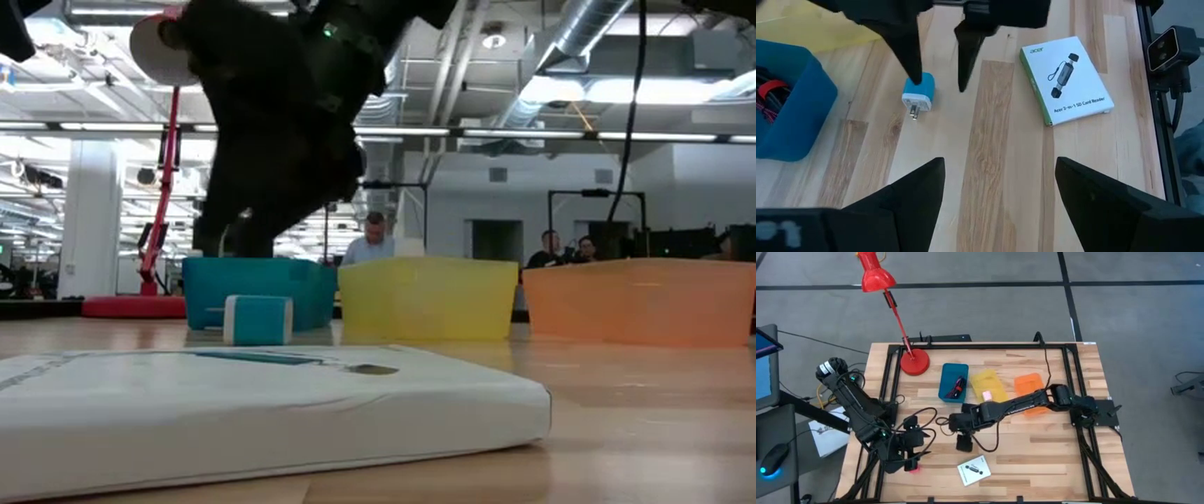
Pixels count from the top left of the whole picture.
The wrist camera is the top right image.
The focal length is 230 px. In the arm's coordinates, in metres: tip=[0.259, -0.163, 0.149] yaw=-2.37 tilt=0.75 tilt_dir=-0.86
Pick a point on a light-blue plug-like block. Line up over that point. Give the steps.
Light-blue plug-like block: pixel (918, 94)
Spot straight below the gripper: (984, 200)
Offset right in the picture ≈ -0.079 m
Offset up in the picture ≈ 0.118 m
Picture right, in the arm's axes = (cos(yaw), sin(yaw)) = (cos(-2.37), sin(-2.37)) = (-0.717, -0.697)
Picture up, in the arm's axes = (-sin(yaw), cos(yaw)) = (0.697, -0.717)
Move = offset right × picture right + offset up × picture up = -0.079 × (-0.717, -0.697) + 0.118 × (0.697, -0.717) = (0.139, -0.030) m
New position = tip + move = (0.259, -0.163) + (0.139, -0.030) = (0.398, -0.193) m
Length of the move = √(0.139² + (-0.030)²) = 0.142 m
Lined up to begin with (within 0.02 m)? 0.142 ≥ 0.02, so no
